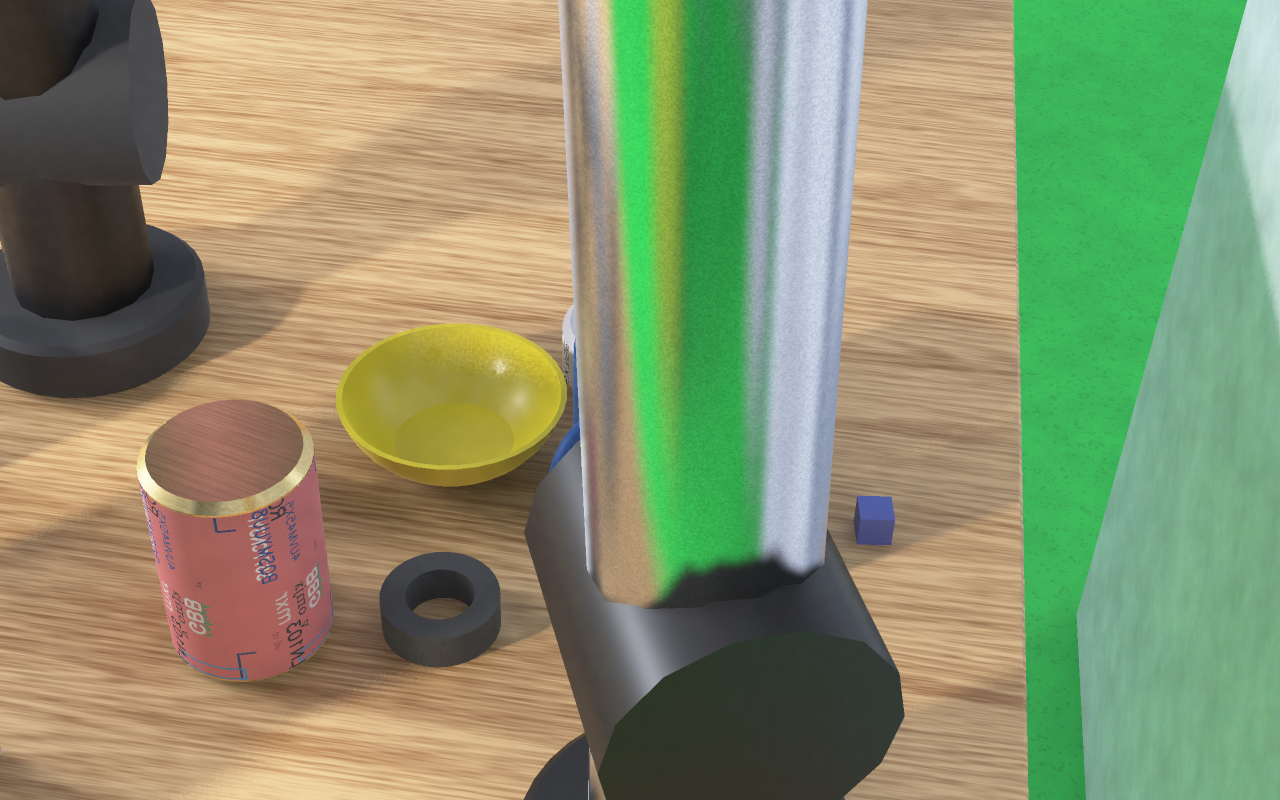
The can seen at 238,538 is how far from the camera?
The depth is 28.1 inches.
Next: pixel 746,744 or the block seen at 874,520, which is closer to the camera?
Pixel 746,744 is nearer the lens.
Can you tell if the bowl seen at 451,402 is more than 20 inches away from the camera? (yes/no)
yes
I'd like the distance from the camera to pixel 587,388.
20.1 inches from the camera.
